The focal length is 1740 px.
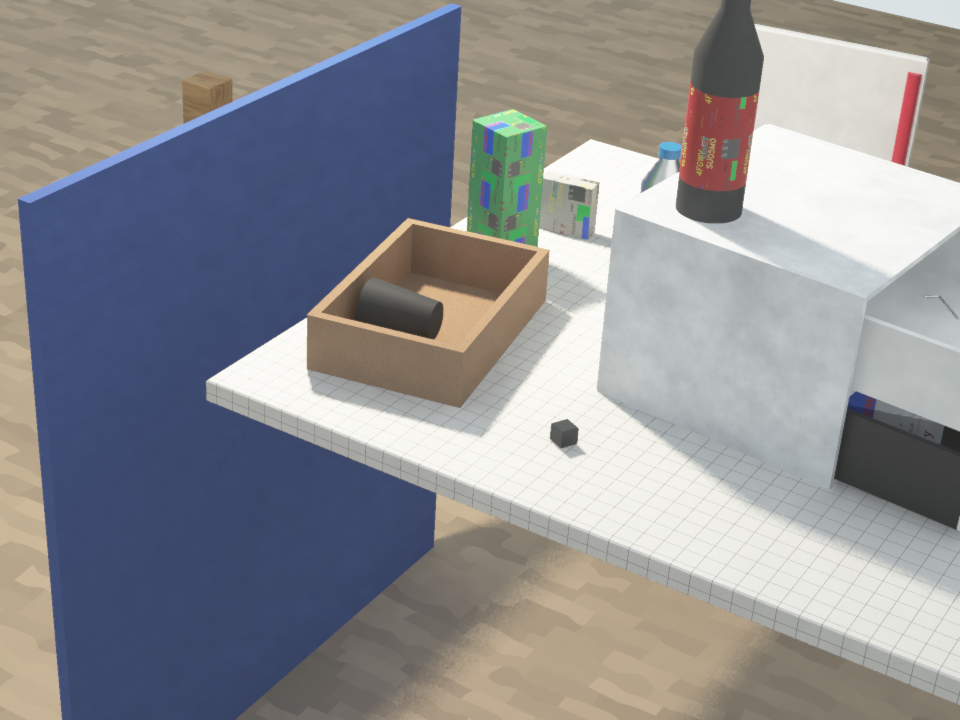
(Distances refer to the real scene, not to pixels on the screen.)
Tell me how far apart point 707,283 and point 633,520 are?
0.28 m

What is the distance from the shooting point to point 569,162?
2.68 metres

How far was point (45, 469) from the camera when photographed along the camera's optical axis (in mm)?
2286

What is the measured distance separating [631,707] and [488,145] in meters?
1.15

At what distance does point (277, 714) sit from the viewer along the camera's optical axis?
291.4 cm

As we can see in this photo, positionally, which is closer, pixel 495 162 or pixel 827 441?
pixel 827 441

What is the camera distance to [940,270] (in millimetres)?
2122

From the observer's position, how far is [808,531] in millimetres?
1858

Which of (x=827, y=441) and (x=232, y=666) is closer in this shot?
(x=827, y=441)

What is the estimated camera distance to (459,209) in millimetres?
4682

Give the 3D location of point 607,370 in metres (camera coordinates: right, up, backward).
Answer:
(0.151, -0.012, -2.065)

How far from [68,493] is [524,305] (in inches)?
26.32

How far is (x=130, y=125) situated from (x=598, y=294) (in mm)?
3049

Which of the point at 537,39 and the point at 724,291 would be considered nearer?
the point at 724,291

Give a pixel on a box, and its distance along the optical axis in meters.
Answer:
[506, 177], 2.275 meters

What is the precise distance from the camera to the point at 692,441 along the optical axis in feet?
6.57

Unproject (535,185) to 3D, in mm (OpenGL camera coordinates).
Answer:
(74, 233, -2318)

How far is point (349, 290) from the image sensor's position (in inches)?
84.03
